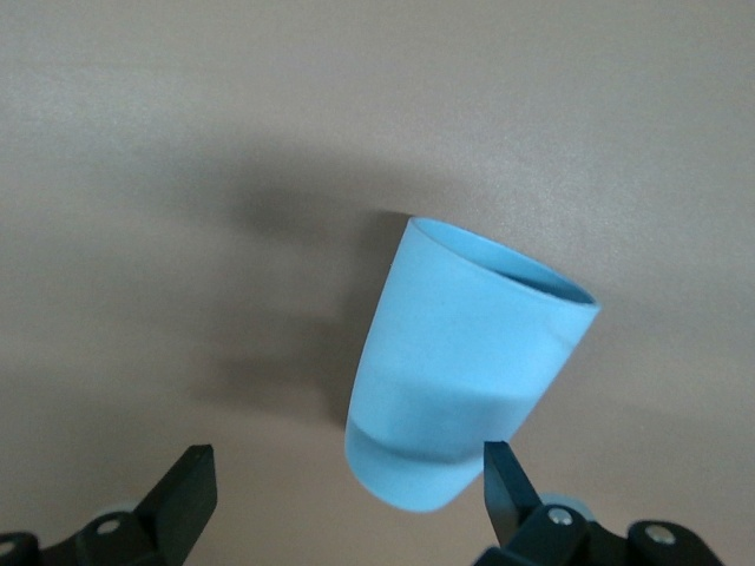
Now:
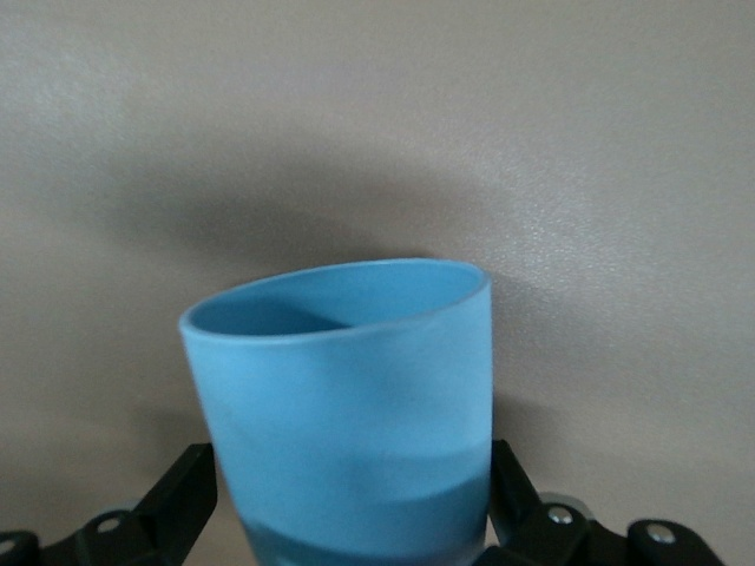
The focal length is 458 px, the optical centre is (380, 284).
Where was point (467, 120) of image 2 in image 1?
[493, 122]
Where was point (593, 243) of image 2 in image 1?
[592, 205]
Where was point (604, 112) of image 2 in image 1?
[594, 108]
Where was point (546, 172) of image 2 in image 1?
[554, 155]
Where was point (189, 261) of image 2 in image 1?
[293, 240]
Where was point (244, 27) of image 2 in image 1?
[325, 66]
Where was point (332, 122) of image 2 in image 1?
[393, 130]
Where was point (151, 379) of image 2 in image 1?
[270, 330]
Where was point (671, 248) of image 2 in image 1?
[650, 204]
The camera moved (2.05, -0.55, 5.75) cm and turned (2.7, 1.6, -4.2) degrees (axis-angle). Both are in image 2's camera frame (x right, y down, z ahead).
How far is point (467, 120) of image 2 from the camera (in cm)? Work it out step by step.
Match in image 1: (493, 122)
Lens distortion: small
Corrected for the turn = (493, 122) rotated by (-2.7, -1.6, 4.2) degrees = (488, 155)
Parallax in y = 155 - 120 = 35 px
Pixels from centre = 155 - 284 = -129 px
Depth = (focal length * move down - pixels from centre * move ahead) / parallax = (458 * (-0.55) - (-129) * 5.75) / 35 = (-251.9 - (-741.75)) / 35 = 489.85 / 35 = 14.0 cm
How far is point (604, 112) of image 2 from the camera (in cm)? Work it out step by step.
Match in image 1: (594, 108)
Lens distortion: small
Corrected for the turn = (594, 108) rotated by (-2.7, -1.6, 4.2) degrees = (587, 149)
Parallax in y = 149 - 112 = 37 px
Pixels from centre = 149 - 284 = -135 px
Depth = (focal length * move down - pixels from centre * move ahead) / parallax = (458 * (-0.55) - (-135) * 5.75) / 37 = (-251.9 - (-776.25)) / 37 = 524.35 / 37 = 14.2 cm
